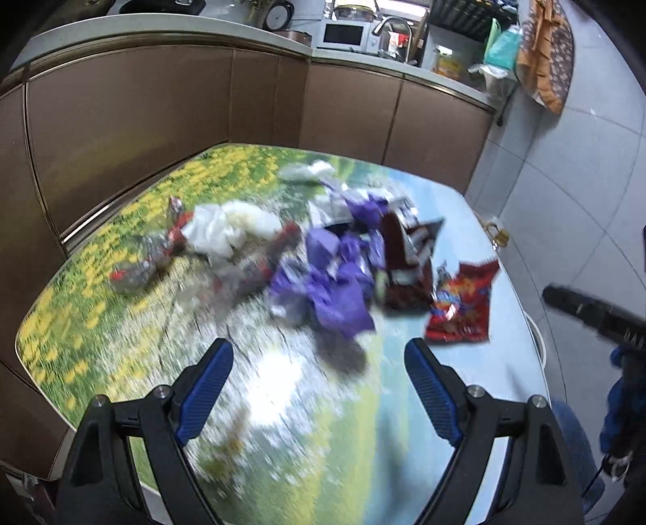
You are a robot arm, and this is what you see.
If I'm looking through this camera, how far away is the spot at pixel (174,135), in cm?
Roughly 44.0 cm.

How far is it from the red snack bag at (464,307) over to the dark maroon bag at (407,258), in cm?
Roughly 7.2 cm.

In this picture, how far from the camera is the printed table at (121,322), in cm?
Roughly 16.1 cm.

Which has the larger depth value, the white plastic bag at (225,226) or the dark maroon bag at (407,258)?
The white plastic bag.

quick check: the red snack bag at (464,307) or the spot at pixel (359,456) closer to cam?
The spot at pixel (359,456).

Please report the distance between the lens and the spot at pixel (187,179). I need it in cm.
Roughly 35.9 cm.

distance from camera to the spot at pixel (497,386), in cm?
Roughly 16.4 cm.

